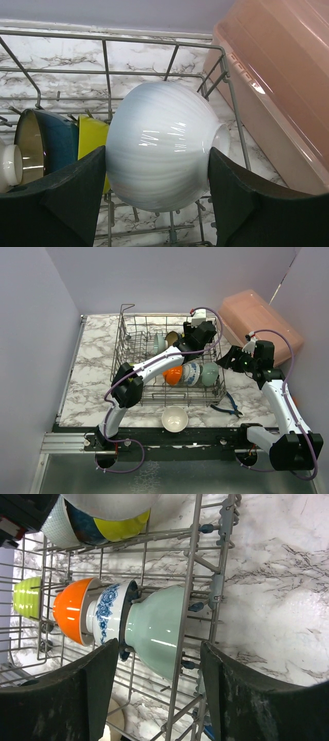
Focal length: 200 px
the lime green bowl seen at x=27, y=597 / pixel x=95, y=592 distance: 223 millimetres
pixel x=205, y=622 / pixel x=242, y=510 distance: 172 millimetres
pixel x=105, y=548 / pixel x=195, y=620 distance: 266 millimetres
